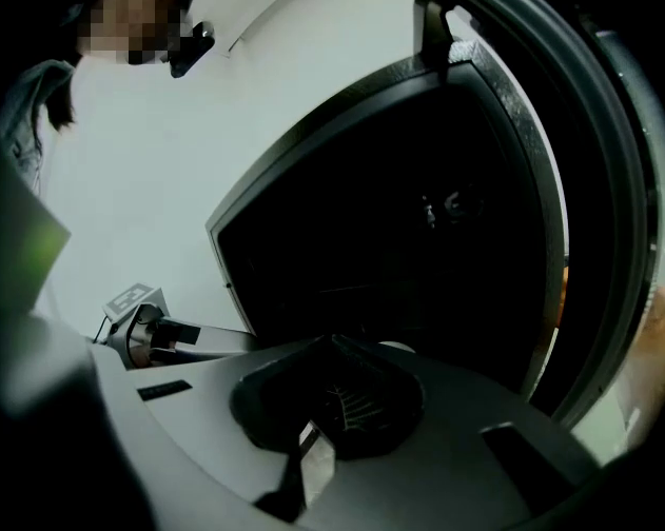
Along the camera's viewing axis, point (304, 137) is 0.098 m out.
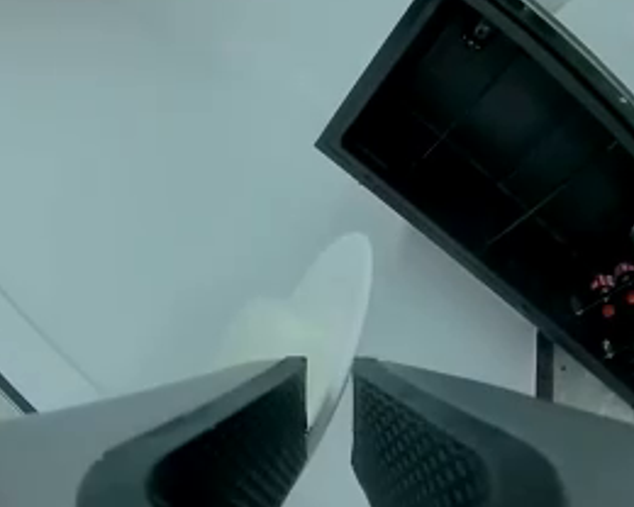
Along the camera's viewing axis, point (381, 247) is 1.036 m out.
